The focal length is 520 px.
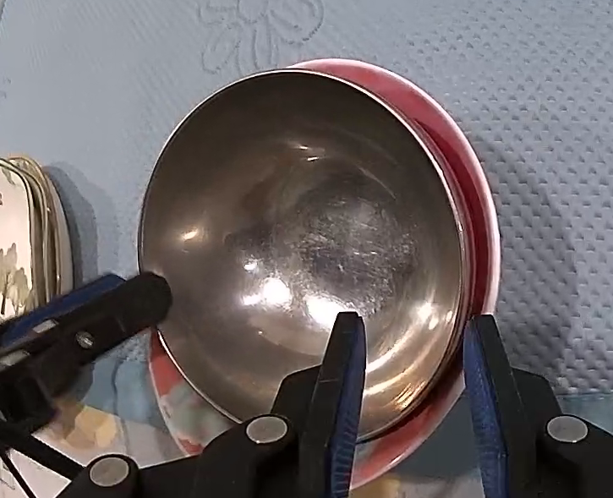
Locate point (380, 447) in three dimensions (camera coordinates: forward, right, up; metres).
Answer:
(0.134, 0.018, -0.054)

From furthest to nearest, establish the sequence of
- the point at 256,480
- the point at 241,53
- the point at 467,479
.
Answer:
1. the point at 241,53
2. the point at 467,479
3. the point at 256,480

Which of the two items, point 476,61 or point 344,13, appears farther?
point 344,13

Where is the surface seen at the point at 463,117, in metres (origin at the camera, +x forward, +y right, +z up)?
(0.208, 0.066, 0.055)

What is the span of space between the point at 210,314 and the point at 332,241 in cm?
4.8

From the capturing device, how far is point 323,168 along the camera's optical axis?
0.158 meters

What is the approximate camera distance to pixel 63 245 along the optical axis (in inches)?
11.95

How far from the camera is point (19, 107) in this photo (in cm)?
43.0

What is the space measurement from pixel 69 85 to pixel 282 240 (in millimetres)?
307

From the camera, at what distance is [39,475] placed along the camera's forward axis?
1.266 feet

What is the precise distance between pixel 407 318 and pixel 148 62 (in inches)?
10.62

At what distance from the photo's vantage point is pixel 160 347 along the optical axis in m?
0.165

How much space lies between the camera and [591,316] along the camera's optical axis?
173mm

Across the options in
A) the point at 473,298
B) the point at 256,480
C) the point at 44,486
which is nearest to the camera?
the point at 256,480

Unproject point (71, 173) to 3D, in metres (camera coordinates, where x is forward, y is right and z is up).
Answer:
(0.359, -0.177, 0.051)

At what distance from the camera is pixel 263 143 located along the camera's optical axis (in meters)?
0.162

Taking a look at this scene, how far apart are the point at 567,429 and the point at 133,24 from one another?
376 mm

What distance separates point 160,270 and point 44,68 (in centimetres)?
35.1

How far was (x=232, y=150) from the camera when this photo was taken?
0.166 meters

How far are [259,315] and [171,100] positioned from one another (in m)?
0.188

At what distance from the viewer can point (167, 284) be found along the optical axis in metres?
0.165

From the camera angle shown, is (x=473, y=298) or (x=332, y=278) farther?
(x=332, y=278)

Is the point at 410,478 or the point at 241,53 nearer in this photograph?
the point at 410,478
